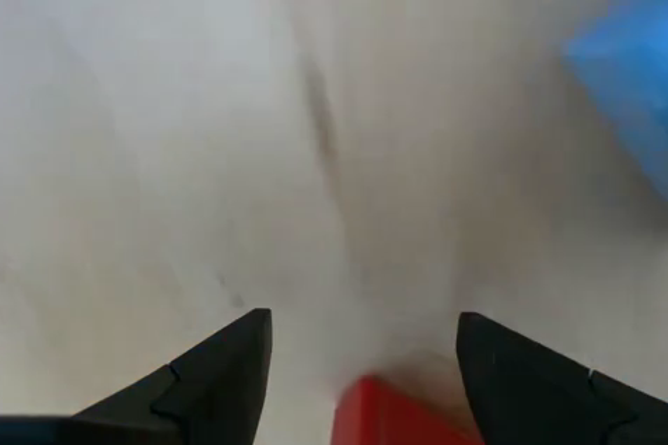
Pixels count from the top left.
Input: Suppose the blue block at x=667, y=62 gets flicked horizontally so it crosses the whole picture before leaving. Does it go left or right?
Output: left
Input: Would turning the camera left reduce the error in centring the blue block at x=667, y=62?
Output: no
